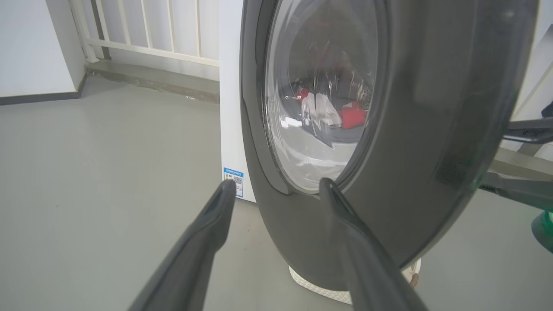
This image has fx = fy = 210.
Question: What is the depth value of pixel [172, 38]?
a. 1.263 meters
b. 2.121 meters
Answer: a.

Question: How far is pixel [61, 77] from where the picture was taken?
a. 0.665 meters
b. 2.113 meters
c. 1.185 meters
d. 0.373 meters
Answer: c.

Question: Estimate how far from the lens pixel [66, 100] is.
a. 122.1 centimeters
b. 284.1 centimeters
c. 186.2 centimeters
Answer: a.

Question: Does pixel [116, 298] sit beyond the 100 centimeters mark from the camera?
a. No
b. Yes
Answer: a.

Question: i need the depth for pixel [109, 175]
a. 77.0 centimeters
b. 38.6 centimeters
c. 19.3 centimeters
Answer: a.

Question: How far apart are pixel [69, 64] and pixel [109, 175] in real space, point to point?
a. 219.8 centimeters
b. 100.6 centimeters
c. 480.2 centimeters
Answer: b.

